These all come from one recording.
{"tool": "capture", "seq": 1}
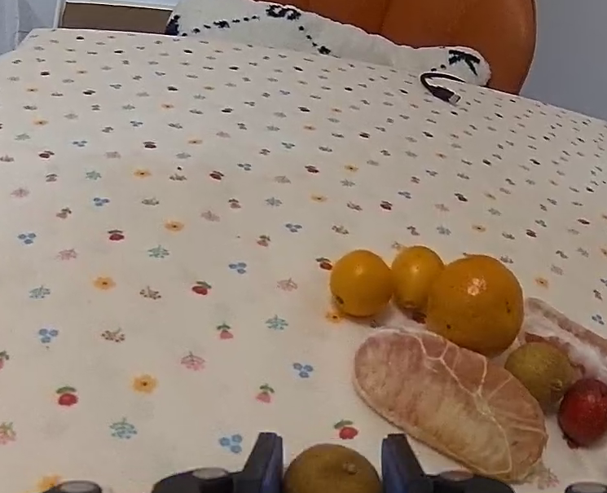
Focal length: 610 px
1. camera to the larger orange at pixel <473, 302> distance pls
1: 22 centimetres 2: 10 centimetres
1
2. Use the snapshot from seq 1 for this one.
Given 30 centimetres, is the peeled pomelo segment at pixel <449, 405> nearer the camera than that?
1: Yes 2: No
1
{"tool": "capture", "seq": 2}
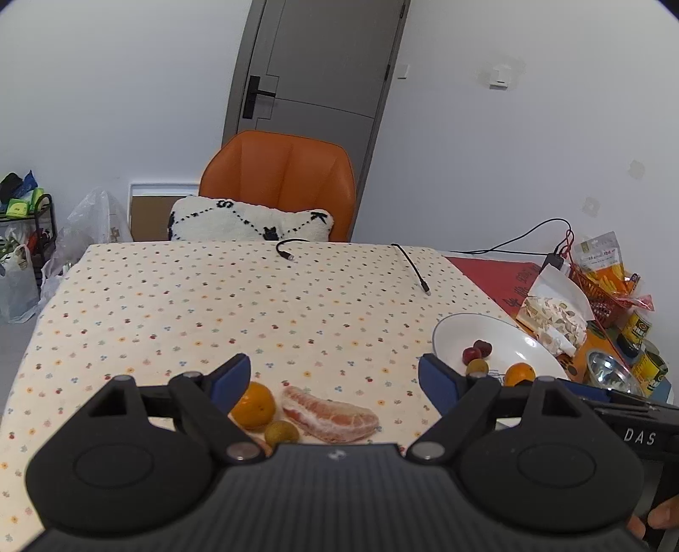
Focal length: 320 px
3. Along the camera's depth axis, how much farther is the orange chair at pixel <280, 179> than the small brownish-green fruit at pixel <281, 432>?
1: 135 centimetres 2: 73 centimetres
2
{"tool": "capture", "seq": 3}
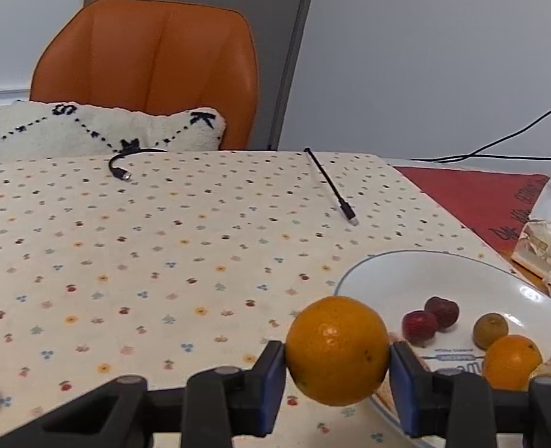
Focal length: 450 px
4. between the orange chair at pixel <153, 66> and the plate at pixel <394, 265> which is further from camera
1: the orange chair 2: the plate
1
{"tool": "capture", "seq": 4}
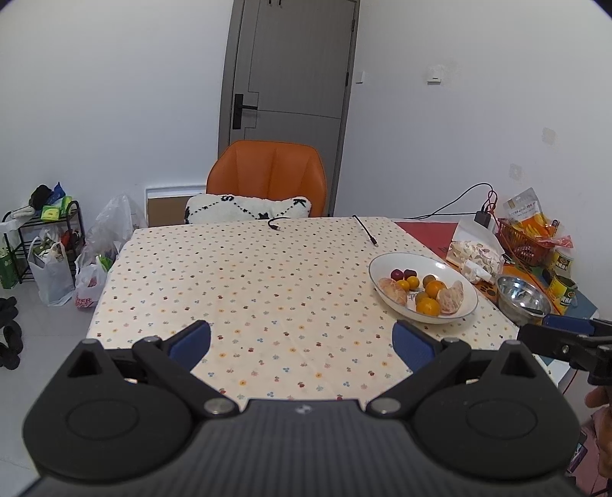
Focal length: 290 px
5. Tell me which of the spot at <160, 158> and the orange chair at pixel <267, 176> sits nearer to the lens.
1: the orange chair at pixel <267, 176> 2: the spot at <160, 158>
1
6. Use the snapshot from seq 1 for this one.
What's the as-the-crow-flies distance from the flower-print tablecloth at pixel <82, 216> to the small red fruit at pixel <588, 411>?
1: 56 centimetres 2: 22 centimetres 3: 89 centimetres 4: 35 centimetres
2
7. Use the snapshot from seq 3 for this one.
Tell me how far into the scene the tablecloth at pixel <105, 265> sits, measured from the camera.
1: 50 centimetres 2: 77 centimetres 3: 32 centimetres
3
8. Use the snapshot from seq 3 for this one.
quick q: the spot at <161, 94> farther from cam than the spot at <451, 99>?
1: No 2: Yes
1
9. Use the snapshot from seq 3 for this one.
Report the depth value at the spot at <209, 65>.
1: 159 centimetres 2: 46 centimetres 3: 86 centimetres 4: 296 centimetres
3
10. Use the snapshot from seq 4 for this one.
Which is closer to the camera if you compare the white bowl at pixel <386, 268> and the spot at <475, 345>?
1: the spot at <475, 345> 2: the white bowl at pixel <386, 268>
1
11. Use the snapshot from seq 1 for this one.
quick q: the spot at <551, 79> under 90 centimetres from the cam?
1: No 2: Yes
1
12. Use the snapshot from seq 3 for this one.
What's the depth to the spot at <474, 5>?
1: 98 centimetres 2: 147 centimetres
1
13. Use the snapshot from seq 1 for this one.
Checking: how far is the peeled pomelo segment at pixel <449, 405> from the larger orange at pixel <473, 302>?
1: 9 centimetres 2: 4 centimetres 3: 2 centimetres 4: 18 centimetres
2
